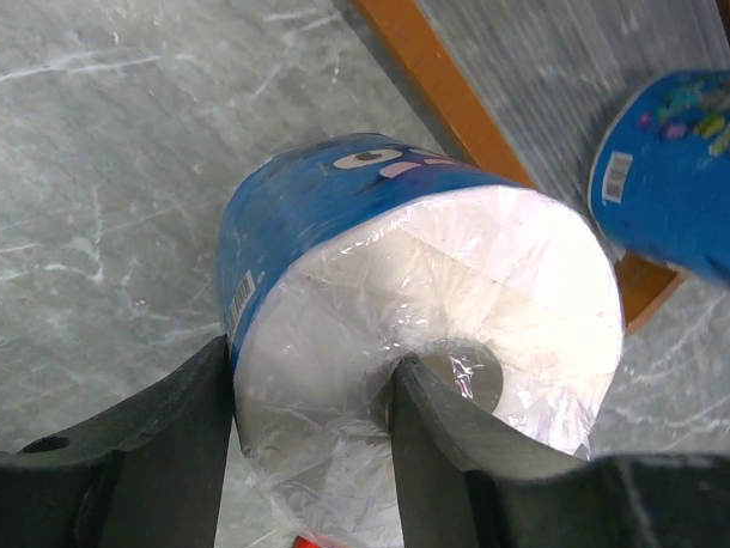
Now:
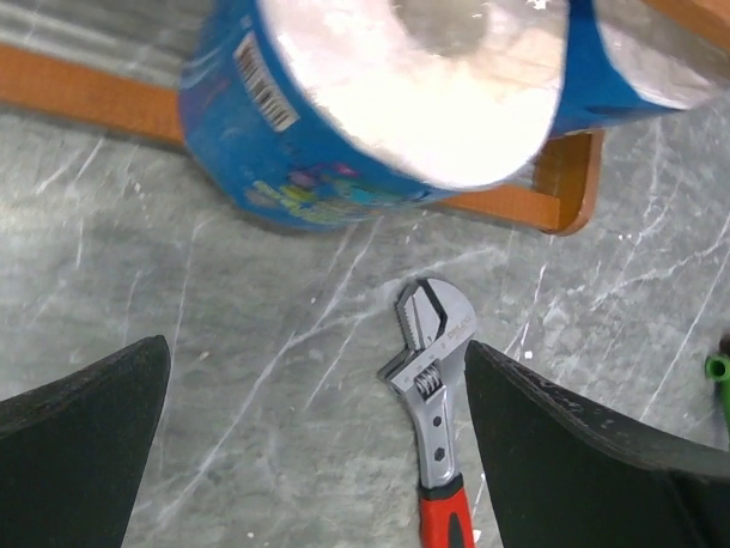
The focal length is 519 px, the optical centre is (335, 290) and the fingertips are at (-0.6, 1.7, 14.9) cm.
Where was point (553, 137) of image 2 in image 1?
[652, 256]
